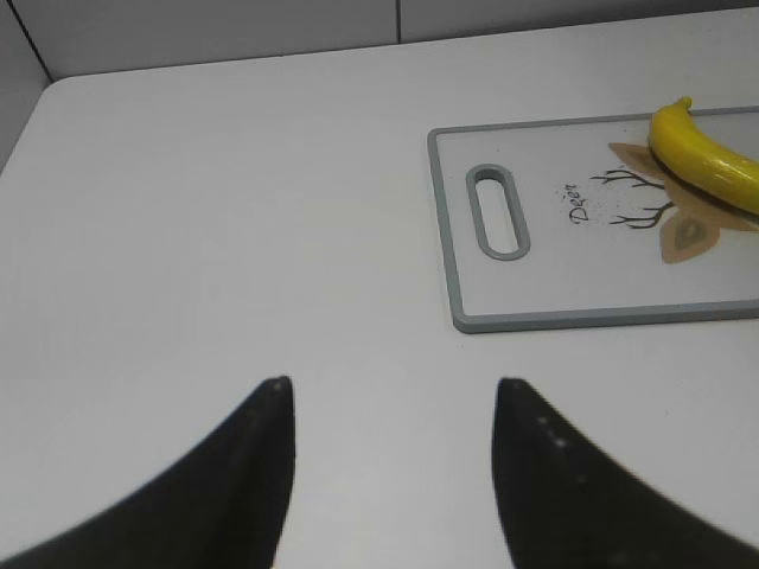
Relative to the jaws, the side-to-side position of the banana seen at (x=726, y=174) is 25.3 cm to the right.
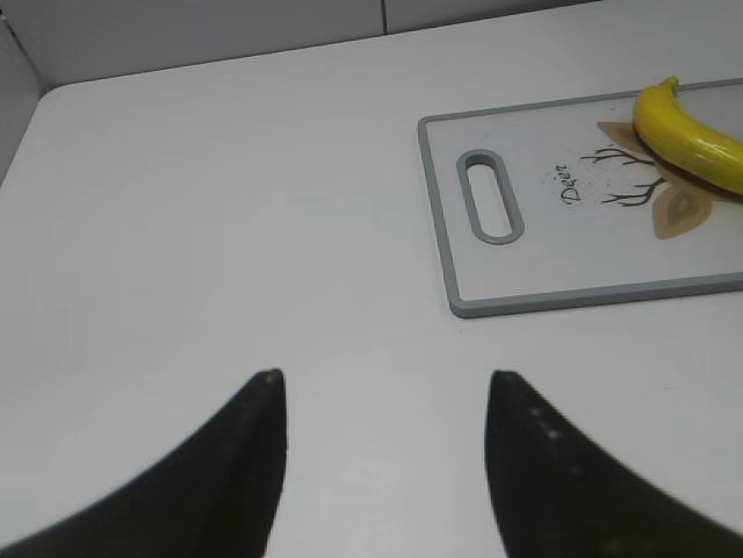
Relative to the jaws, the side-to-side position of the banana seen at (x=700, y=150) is 24.4 cm to the right.
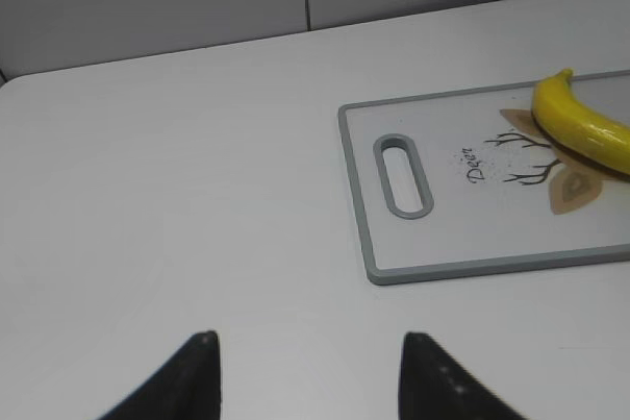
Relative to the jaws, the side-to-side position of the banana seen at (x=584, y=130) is 23.9 cm to the right.
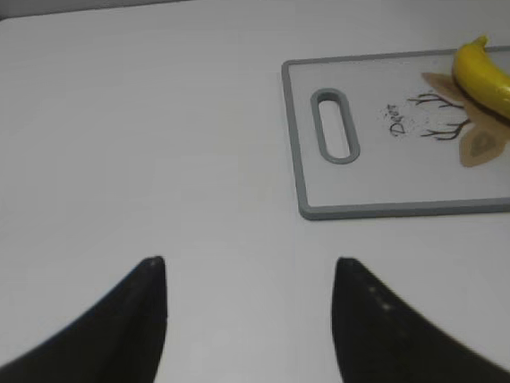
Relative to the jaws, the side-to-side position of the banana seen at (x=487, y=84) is 24.4 cm to the right.
